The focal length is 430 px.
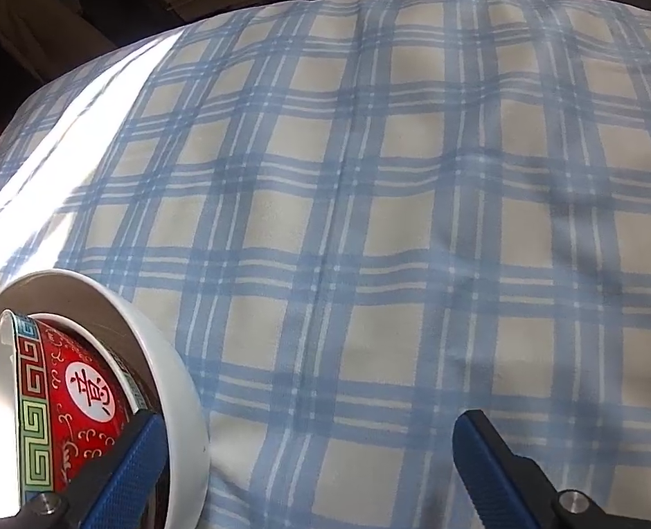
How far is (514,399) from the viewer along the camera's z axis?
0.427 feet

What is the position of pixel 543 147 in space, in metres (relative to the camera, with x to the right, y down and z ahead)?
(0.096, -0.053, 0.167)

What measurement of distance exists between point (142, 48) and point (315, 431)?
35.9 cm

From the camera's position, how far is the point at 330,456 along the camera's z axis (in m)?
0.142

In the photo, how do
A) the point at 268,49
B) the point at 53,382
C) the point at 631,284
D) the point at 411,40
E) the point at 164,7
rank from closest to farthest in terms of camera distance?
the point at 53,382 → the point at 631,284 → the point at 411,40 → the point at 268,49 → the point at 164,7

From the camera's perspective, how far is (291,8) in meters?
0.274

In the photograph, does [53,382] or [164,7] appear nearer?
[53,382]

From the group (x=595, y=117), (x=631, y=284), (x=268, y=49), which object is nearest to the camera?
(x=631, y=284)

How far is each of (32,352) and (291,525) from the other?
0.109 meters

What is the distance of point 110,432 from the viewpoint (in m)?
0.111

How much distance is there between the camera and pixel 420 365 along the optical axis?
0.145m

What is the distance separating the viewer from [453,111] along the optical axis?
18.9cm

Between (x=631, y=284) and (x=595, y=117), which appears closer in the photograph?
(x=631, y=284)

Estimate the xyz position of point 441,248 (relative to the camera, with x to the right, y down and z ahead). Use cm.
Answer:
(4.5, -0.6, 16.1)

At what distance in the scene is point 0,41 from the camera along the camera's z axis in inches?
26.39

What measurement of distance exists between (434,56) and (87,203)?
0.755 ft

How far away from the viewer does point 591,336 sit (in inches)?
5.13

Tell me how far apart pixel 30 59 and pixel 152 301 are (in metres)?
0.990

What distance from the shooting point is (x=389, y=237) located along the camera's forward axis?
17.0 centimetres

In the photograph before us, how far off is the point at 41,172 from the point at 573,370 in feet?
1.255

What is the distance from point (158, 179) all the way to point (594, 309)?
0.737 feet

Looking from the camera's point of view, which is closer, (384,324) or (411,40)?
(384,324)

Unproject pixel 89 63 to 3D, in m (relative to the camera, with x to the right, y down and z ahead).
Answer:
(-0.257, -0.230, 0.385)
